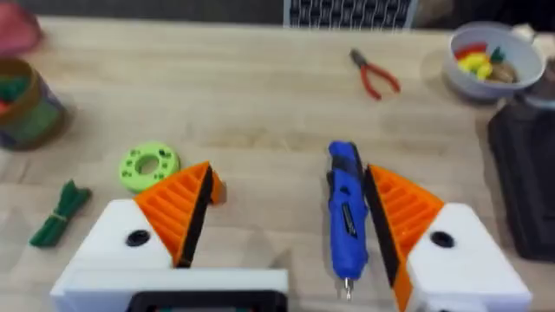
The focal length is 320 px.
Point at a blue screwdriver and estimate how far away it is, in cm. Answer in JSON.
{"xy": [348, 206], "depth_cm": 42.8}
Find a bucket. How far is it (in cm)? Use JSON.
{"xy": [31, 118], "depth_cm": 49.7}
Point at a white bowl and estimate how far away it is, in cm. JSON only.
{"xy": [490, 33], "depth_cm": 57.5}
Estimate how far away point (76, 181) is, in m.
0.506
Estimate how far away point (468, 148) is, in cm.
52.0
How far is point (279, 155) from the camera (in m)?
0.521
